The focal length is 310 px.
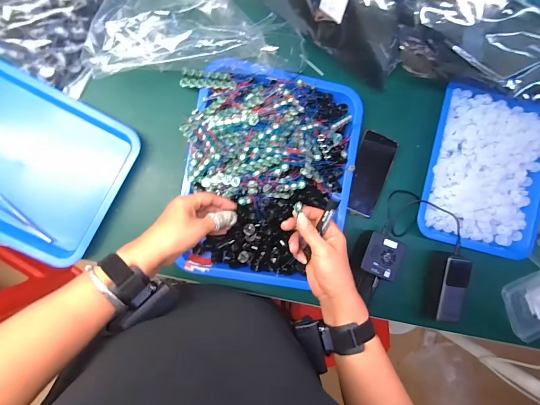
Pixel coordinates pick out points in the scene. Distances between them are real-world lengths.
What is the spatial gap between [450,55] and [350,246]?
0.41m

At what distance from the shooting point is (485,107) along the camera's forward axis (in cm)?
61.4

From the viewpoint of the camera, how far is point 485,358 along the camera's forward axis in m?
0.84

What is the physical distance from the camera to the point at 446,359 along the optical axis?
1276 millimetres

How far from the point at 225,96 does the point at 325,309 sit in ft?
1.24

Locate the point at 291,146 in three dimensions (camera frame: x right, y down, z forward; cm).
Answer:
(3.7, -9.5, 51.7)

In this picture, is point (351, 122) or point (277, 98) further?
point (351, 122)

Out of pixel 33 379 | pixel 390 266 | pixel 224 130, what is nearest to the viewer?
pixel 33 379

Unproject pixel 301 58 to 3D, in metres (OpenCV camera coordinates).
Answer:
(0.058, -0.266, 0.564)

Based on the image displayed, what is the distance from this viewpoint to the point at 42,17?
0.47m

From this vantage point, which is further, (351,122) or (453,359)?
(453,359)

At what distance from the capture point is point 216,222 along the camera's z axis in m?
0.42

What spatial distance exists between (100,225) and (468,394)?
1.46 metres

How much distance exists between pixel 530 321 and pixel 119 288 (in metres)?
0.79

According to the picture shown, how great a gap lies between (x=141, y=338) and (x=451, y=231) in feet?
1.90

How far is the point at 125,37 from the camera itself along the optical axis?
19.10 inches

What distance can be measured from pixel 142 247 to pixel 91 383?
0.455 feet

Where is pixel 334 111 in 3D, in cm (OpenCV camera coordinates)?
(12.0, -17.0, 57.0)

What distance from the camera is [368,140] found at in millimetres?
617

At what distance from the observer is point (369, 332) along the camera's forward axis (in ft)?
1.30

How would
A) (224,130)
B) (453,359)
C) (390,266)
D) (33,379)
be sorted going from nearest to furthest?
(33,379)
(224,130)
(390,266)
(453,359)

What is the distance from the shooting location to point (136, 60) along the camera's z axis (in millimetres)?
468

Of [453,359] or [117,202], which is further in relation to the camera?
[453,359]
